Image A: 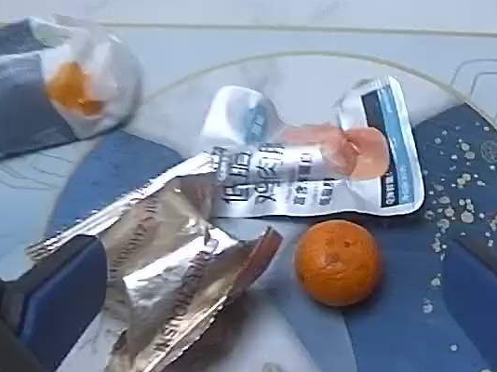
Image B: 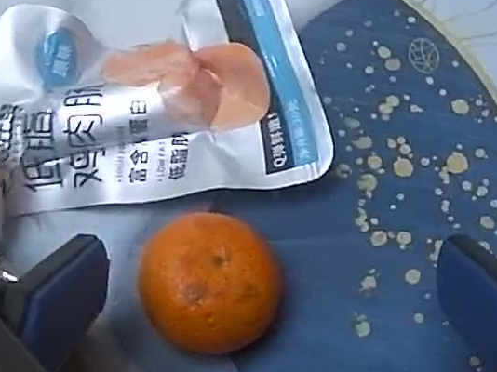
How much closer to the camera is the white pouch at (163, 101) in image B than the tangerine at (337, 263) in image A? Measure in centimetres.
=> 6.9
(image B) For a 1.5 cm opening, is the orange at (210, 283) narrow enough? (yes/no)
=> No
